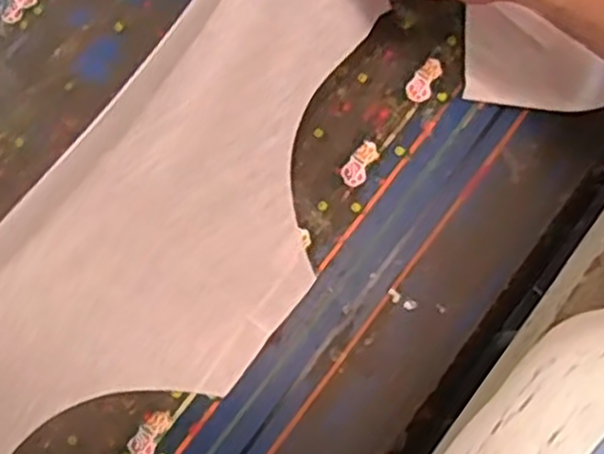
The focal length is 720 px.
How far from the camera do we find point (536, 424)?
348 mm

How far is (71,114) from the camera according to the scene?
480mm

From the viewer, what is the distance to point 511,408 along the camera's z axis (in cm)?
37.7

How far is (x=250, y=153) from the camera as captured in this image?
1.585ft

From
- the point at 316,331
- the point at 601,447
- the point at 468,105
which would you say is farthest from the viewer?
the point at 468,105

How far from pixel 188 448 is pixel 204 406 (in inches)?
1.09

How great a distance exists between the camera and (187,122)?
0.484 m

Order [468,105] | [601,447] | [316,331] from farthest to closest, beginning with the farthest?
[468,105], [316,331], [601,447]

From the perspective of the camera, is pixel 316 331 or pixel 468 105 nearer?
pixel 316 331

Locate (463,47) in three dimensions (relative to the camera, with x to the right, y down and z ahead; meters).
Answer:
(0.111, -0.123, 0.526)

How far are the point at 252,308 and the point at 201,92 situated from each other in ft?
0.492

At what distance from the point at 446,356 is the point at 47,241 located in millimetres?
271

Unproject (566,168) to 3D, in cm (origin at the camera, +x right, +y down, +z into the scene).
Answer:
(18.7, -3.9, 53.4)

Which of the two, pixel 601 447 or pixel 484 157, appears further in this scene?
pixel 484 157

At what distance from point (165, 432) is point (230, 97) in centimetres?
22.5

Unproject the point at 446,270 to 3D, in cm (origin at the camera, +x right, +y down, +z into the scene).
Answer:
(9.5, 3.0, 48.7)

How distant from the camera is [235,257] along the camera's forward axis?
1.523ft

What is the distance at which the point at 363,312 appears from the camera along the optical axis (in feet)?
1.551

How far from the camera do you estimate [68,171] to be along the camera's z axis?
461mm

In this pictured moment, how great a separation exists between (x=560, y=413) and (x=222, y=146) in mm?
265

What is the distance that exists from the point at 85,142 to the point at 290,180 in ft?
0.447

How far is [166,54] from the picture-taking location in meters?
0.494
